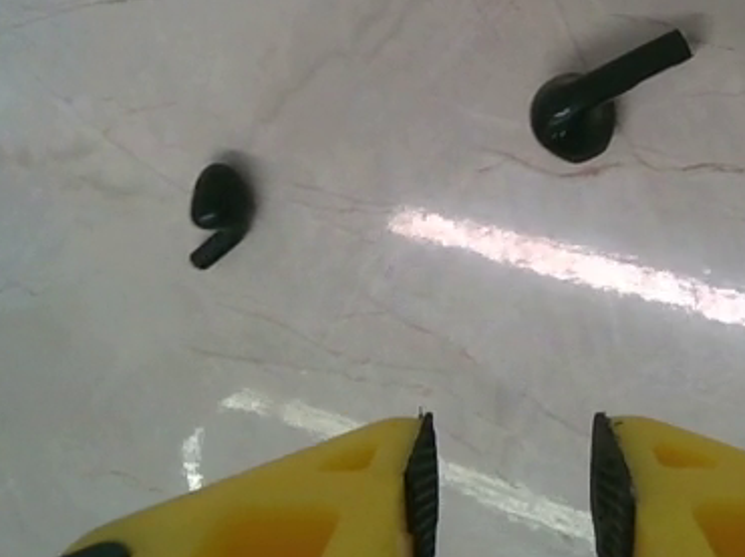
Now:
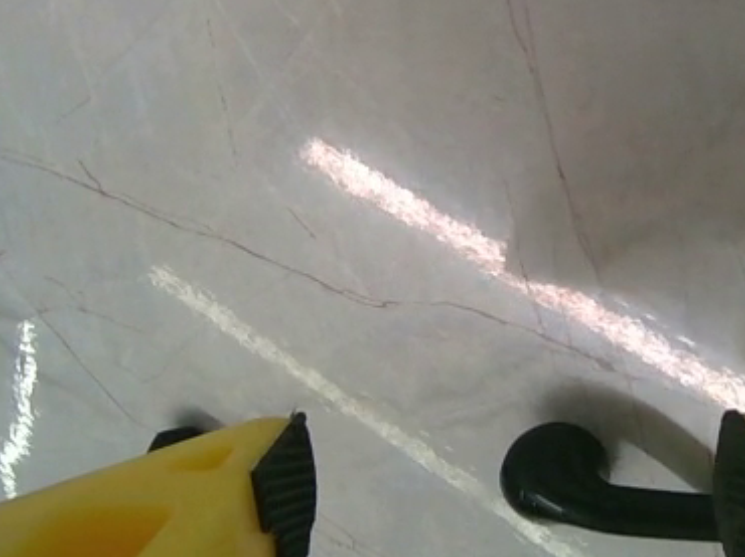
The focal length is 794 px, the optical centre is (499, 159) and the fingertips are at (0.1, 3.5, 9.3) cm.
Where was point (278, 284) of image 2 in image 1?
out of view
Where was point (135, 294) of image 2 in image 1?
[160, 74]
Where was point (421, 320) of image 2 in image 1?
out of view
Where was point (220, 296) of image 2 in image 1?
[211, 36]
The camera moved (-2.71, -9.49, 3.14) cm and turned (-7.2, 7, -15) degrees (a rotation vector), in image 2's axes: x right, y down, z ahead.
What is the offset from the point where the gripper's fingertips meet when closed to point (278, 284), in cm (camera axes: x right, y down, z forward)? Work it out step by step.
Same point in image 1: out of view, so can't triangulate
Depth ≈ 13.2 cm
Right of the camera = (x - centre x) × depth / focal length = (278 - 499) × 13.2 / 794 = -3.7 cm
Down from the camera = (y - centre y) × depth / focal length = (284 - 159) × 13.2 / 794 = 2.1 cm
Offset = (right, down, depth) - fingertips = (-3.7, 2.1, 13.2) - (0.1, 3.5, 9.3) = (-3.8, -1.4, 3.9) cm
Would closing now pinch that exact spot? no
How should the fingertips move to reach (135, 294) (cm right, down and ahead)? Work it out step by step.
Same point in image 1: (160, 74)
Lens distortion: small
With the camera's turn undone = (160, 74) rotated by (7.2, -7, 15) degrees = (78, -144)
Disparity in y = -144 - 294 = -438 px
Pixels from centre = -144 - 159 = -303 px
Depth = (focal length × move down - pixels from centre × move ahead) / disparity = (794 × (-9.49) - (-303) × 3.14) / (-438) = (-7535.06 - (-951.42)) / (-438) = -6583.64 / (-438) = 15.0 cm
Right of the camera = (x - centre x) × depth / focal length = (135 - 499) × 15.0 / 794 = -6.9 cm
Down from the camera = (y - centre y) × depth / focal length = (294 - 159) × 15.0 / 794 = 2.6 cm
Offset = (right, down, depth) - fingertips = (-6.9, 2.6, 15.0) - (0.1, 3.5, 9.3) = (-7.0, -0.9, 5.7) cm
Would closing now pinch that exact spot? no
